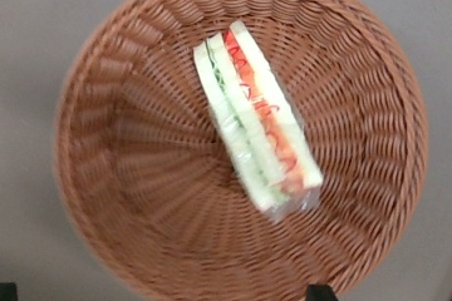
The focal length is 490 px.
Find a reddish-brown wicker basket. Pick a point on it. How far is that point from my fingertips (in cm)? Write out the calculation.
Where the fingertips would meet: pixel (165, 291), depth ≈ 16.3 cm
Reddish-brown wicker basket: pixel (155, 198), depth ≈ 43.8 cm
Forward = object depth - fingertip depth = 43.8 - 16.3 = 27.5 cm
Right of the fingertips ≈ -3.0 cm
Down from the fingertips ≈ 0.4 cm
Straight-line distance = sqrt(forward^2 + right^2 + down^2) = sqrt(27.5^2 + (-3.0)^2 + 0.4^2) = 27.7 cm
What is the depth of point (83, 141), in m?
0.404
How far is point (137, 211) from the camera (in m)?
0.440
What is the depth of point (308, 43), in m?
0.404
